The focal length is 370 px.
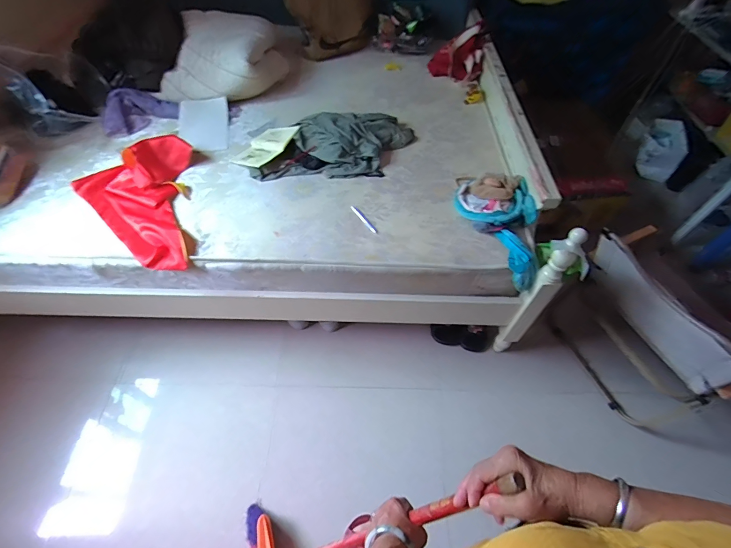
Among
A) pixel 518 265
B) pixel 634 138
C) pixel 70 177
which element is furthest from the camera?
pixel 634 138

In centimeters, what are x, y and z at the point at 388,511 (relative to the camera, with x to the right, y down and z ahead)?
(3.4, 35.6, 54.8)

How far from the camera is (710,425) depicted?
1.135 m

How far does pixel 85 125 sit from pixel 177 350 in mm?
912

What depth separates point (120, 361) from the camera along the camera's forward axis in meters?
1.415

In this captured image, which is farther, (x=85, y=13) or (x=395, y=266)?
(x=85, y=13)

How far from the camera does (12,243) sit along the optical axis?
3.554 ft

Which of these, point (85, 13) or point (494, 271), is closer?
point (494, 271)

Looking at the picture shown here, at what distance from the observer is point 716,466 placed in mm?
1156

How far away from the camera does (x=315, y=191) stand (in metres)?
1.291

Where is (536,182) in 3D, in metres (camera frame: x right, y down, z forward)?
(0.528, -0.283, 1.130)

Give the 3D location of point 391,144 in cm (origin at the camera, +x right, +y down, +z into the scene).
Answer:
(10.0, -49.8, 140.1)

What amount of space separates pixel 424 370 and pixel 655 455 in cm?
79.6

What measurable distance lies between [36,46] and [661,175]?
2.791 metres

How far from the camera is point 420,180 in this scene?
1.318 meters

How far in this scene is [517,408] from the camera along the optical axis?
138.1cm

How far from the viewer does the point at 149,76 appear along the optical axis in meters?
1.432

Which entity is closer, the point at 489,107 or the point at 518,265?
the point at 518,265

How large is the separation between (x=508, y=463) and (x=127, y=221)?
1.210 meters

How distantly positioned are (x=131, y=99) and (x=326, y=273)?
1.075m

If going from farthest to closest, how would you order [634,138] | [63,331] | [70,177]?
[634,138] > [63,331] > [70,177]

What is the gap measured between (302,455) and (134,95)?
4.946 feet

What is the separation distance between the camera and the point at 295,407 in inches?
54.22
